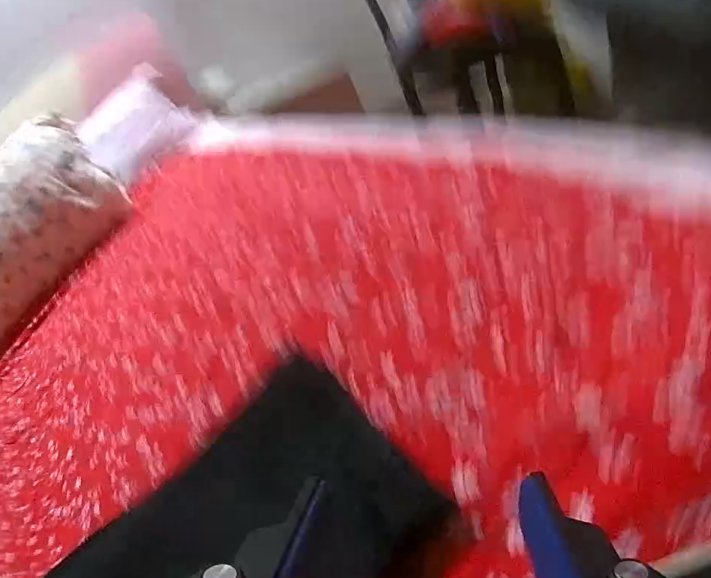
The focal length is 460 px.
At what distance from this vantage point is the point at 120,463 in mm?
306

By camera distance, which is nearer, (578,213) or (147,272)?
(578,213)

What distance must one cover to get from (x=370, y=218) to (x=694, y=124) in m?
0.79

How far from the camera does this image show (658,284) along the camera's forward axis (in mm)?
209

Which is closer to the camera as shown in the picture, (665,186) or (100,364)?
(665,186)

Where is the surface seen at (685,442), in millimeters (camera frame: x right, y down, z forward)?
(128, 56, 140)

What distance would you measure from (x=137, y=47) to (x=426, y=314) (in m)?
1.68

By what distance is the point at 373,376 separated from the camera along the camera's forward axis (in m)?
0.25

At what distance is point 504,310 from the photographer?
0.25 metres

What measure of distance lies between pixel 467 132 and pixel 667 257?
0.32 metres

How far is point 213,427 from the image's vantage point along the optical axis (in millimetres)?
284

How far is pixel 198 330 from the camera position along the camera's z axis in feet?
1.31

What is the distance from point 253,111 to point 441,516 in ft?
4.98

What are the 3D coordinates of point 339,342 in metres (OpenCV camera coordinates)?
(-0.010, 0.034, 0.292)

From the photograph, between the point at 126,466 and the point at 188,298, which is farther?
the point at 188,298

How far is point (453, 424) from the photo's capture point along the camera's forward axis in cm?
20.3

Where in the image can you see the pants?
(292, 465)

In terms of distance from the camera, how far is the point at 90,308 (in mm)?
654
